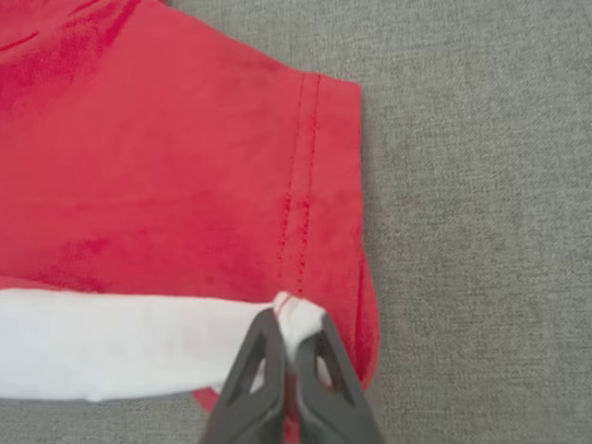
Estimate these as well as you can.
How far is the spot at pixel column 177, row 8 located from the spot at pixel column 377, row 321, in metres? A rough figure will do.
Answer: 0.14 m
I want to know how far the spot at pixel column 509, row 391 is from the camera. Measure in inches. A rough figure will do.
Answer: 6 in
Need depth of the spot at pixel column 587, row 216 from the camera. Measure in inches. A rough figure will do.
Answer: 6 in
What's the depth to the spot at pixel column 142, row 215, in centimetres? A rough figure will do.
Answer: 18 cm
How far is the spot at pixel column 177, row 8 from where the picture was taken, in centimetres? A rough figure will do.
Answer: 21 cm
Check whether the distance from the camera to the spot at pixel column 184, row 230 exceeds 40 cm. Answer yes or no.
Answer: No
